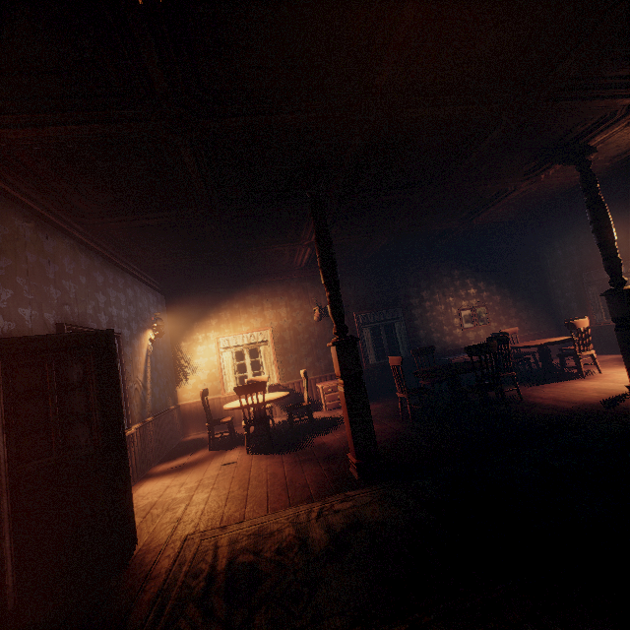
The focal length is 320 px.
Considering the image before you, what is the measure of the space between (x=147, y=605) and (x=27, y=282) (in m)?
3.34

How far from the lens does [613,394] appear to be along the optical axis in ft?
16.9

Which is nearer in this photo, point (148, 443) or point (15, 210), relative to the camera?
point (15, 210)

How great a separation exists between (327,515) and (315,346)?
6085 millimetres

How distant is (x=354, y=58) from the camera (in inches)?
106

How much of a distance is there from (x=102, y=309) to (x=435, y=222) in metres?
6.86

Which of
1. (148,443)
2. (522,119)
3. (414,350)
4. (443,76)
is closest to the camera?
(443,76)

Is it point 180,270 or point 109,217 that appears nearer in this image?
point 109,217

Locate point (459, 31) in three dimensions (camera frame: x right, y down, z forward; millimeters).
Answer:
(1195, -2353, 2609)

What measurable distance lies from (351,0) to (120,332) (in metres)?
5.55

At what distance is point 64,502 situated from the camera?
289 cm

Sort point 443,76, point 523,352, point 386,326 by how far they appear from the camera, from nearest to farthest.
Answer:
point 443,76
point 523,352
point 386,326

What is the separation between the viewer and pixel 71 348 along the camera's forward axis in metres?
3.16

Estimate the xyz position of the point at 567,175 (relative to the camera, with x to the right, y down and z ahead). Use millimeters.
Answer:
(4772, -2632, 5953)

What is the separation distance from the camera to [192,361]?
332 inches

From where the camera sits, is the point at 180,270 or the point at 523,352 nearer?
the point at 180,270

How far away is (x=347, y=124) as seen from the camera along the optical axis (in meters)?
3.47

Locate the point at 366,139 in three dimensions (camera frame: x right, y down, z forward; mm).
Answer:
(622, -2114, 3789)

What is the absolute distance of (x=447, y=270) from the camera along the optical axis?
32.7 feet

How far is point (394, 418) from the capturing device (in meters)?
6.14

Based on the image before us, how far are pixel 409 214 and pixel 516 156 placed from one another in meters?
1.99

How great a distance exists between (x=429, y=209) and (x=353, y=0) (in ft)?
15.1

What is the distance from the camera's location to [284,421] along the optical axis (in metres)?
7.75
